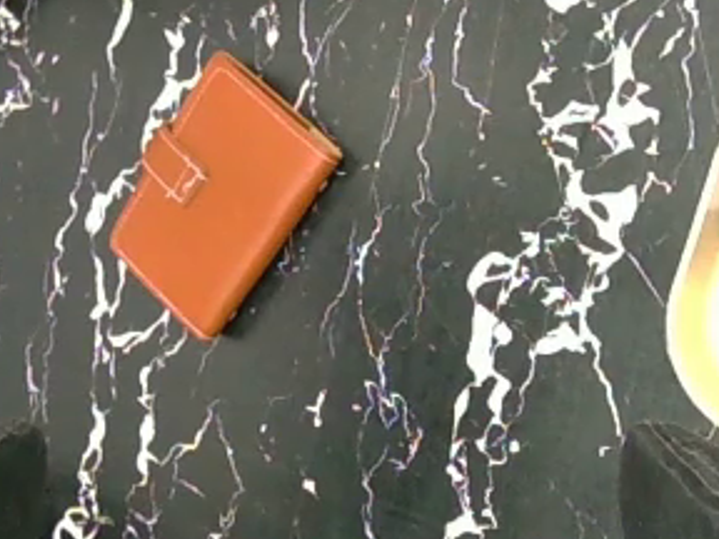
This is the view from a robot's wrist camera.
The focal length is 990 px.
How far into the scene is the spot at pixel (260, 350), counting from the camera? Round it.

roughly 44 centimeters

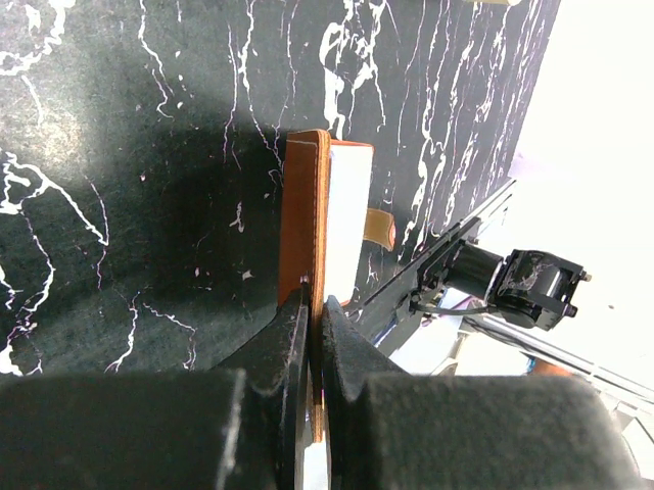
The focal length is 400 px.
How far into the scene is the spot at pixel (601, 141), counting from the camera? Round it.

roughly 62 centimeters

